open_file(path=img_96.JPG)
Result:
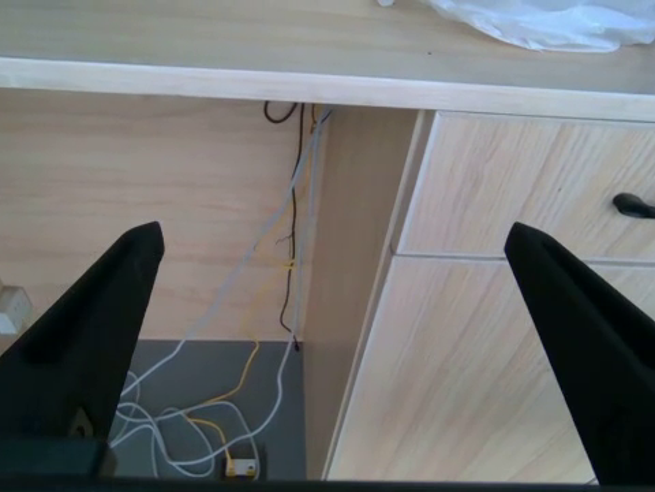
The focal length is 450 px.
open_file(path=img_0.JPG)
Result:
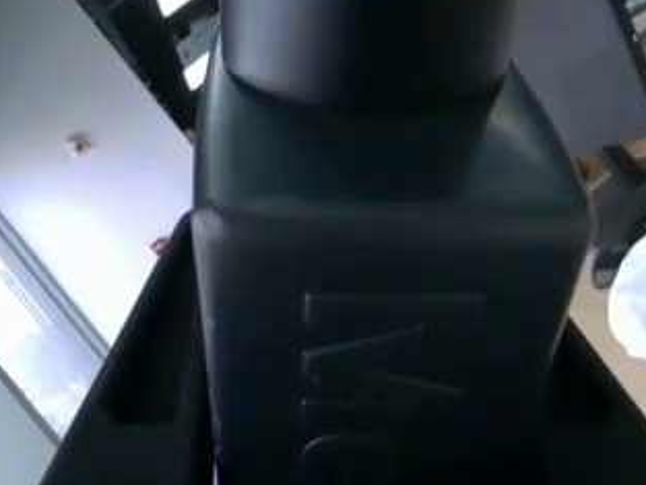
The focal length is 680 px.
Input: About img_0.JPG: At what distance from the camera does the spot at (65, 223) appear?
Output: 314.4 centimetres
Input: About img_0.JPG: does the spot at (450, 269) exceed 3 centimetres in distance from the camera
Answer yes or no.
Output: yes
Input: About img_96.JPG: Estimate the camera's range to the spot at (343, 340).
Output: 57.0 centimetres
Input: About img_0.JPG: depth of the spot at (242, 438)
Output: 7.4 centimetres
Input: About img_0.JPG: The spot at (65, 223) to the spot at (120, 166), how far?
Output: 38.3 centimetres
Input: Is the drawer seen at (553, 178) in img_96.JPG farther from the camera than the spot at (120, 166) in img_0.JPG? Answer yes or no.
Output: no
